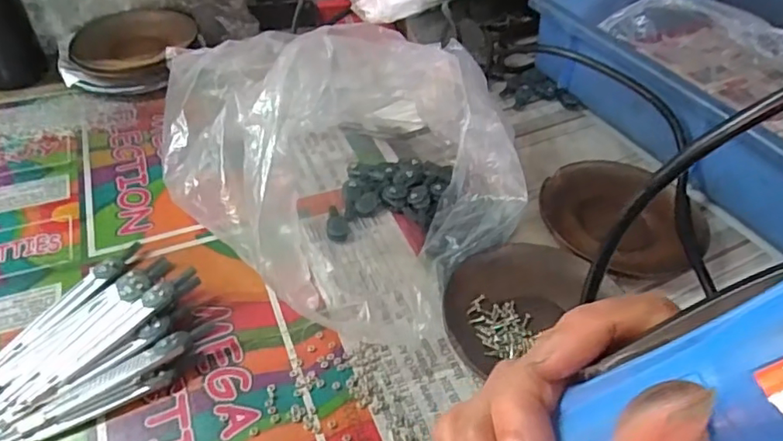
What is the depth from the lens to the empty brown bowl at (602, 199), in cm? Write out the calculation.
Edges: (550, 175), (705, 253)
Real span across the view ~ 12.8 cm
Span in the image = sqrt((705 - 550)**2 + (253 - 175)**2) = 174 px
Focal length ~ 560 px
Distance from the camera = focal length * real span / span in the image = 560 * 12.8 / 174 = 41.2 cm
